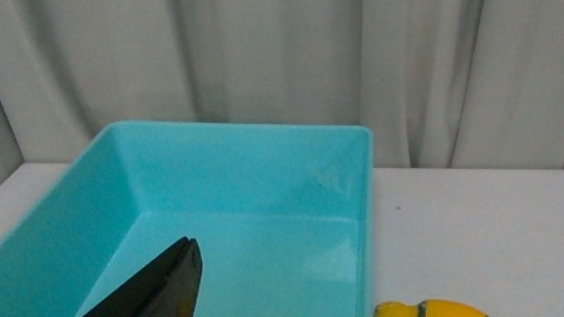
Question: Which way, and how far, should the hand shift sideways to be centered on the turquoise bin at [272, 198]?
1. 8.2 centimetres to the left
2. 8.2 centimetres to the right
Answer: 1.

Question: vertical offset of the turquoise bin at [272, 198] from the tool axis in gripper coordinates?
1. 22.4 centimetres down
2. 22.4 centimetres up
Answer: 1.

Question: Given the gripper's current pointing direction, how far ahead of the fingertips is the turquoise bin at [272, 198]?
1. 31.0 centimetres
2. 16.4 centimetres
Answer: 1.

